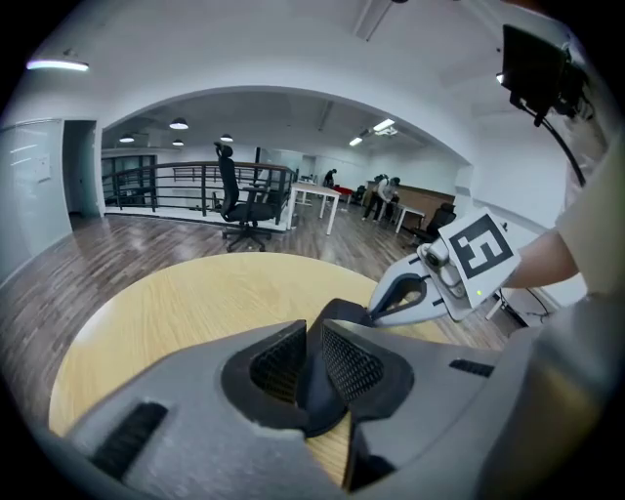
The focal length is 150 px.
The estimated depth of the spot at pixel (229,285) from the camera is 0.23m.
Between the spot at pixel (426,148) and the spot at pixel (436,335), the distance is 5.33m.
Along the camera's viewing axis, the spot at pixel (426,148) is 3.23m out.
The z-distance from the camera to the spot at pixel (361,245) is 2.51m.
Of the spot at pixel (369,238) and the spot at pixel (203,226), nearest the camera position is the spot at pixel (203,226).
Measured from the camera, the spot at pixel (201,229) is 1.85m away.
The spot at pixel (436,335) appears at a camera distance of 0.20m.
